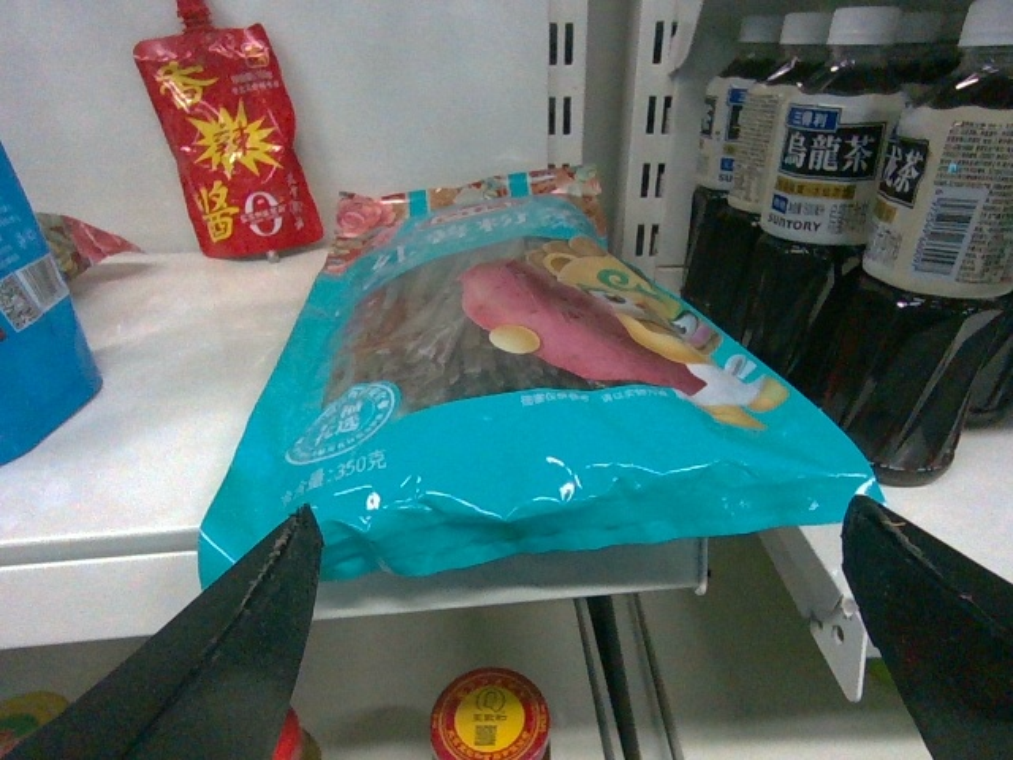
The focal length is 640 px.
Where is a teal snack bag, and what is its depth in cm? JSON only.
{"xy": [523, 398], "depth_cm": 20.8}
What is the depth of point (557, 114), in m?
0.48
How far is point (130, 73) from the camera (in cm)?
42.9
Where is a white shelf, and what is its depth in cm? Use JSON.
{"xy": [144, 412], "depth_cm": 28.7}
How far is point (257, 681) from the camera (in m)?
0.08
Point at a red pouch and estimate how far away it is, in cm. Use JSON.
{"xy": [223, 143], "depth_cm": 43.7}
